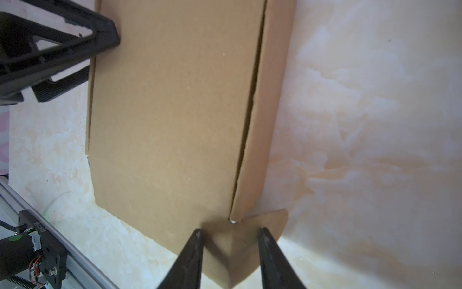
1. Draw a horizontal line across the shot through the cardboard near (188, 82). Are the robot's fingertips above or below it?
below
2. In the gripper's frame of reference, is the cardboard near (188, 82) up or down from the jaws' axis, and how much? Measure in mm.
up by 75 millimetres
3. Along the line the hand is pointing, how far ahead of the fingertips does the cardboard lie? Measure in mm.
approx. 39 millimetres
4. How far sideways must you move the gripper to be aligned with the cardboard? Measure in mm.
left by 23 millimetres
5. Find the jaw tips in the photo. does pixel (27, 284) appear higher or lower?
lower
